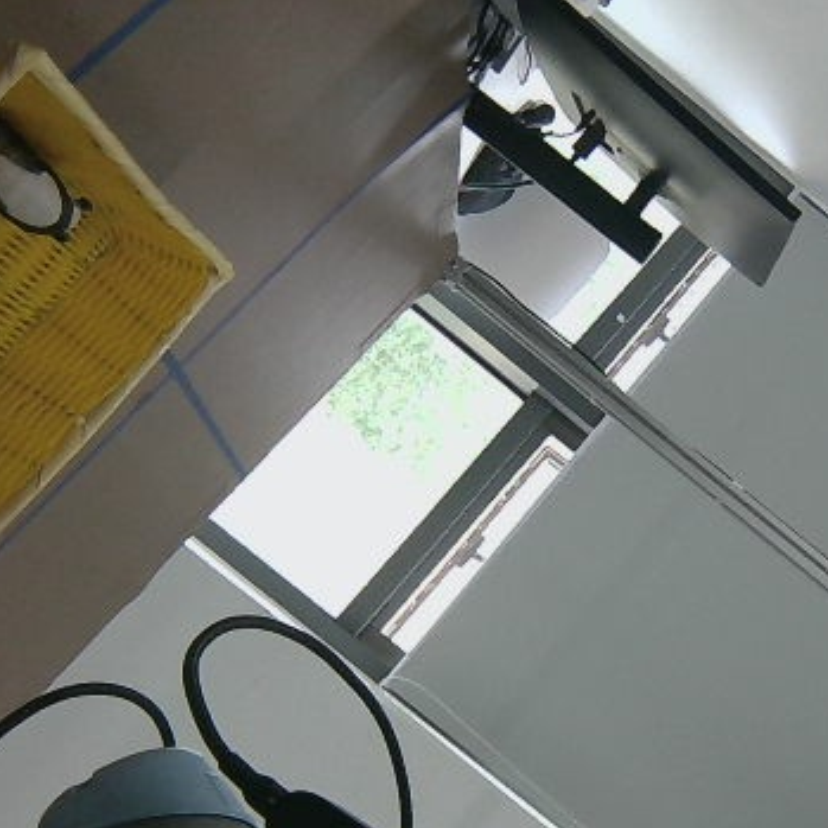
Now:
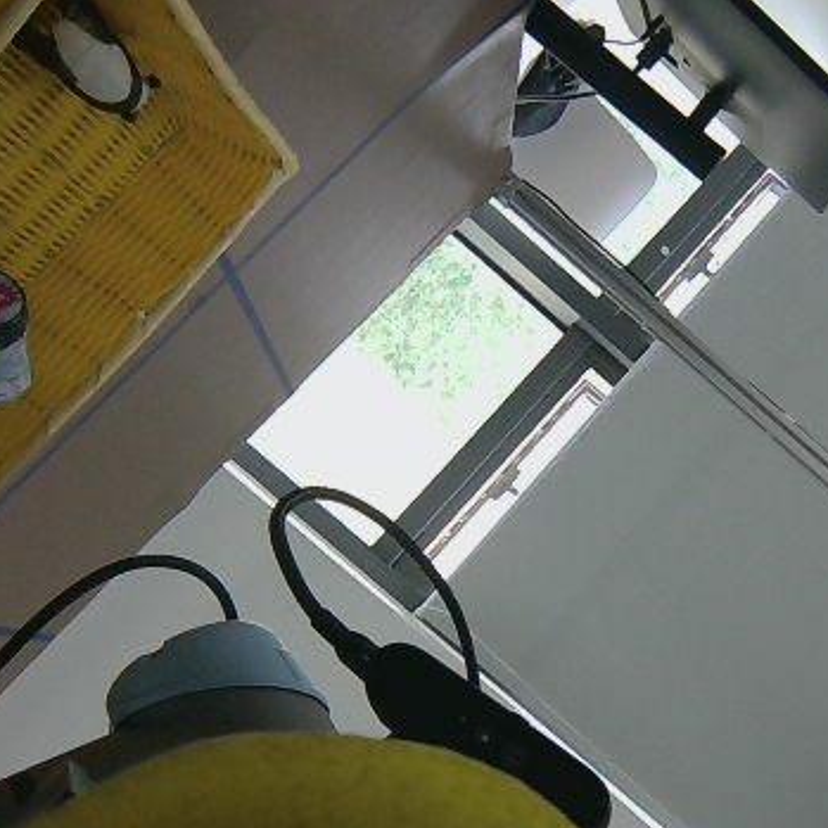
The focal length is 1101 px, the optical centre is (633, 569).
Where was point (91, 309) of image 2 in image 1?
[30, 417]
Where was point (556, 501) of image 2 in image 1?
[519, 567]
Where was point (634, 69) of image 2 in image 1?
[571, 159]
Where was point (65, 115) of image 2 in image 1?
out of view
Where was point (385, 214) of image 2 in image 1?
[331, 303]
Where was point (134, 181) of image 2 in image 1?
[71, 292]
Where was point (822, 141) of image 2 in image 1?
[751, 227]
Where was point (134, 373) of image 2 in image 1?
[80, 470]
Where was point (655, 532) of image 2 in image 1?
[620, 595]
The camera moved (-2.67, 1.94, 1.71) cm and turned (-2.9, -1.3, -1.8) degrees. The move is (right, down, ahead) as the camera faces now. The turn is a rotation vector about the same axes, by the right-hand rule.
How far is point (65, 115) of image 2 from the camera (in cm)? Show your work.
In image 1: out of view, so can't triangulate
Depth: about 62.2 cm
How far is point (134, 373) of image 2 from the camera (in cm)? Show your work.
In image 1: (80, 470)
Lens distortion: small
Without the rotation = (80, 470) rotated by (2.9, 1.3, 1.8) degrees = (112, 398)
Parallax in y = 398 - 373 = 25 px
Pixels from centre = 398 - 569 = -171 px
Depth = (focal length * move down - pixels from centre * move ahead) / parallax = (1101 * 1.94 - (-171) * 1.71) / 25 = (2135.94 - (-292.41)) / 25 = 2428.35 / 25 = 97.1 cm
